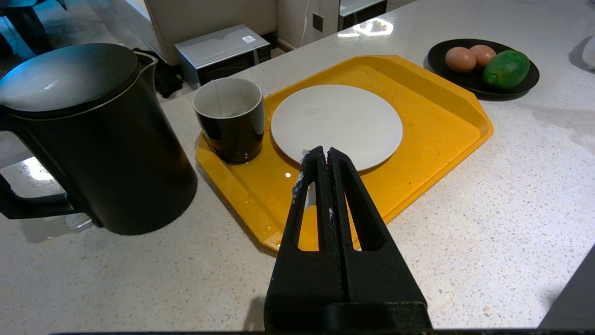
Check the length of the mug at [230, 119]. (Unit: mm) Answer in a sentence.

The true length of the mug at [230, 119], not its pixel size, is 119 millimeters.

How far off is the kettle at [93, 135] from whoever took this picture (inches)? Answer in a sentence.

From the lens, the kettle at [93, 135] is about 10.6 inches away.

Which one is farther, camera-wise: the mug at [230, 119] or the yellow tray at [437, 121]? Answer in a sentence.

From the camera's viewpoint, the farther of the mug at [230, 119] and the yellow tray at [437, 121] is the yellow tray.

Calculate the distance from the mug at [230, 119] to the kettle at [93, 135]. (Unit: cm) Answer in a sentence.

A straight line from the mug at [230, 119] to the kettle at [93, 135] would be 14.4 centimeters long.

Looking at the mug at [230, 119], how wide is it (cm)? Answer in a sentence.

A gripper closing on the mug at [230, 119] needs an opening of about 8.4 centimeters.

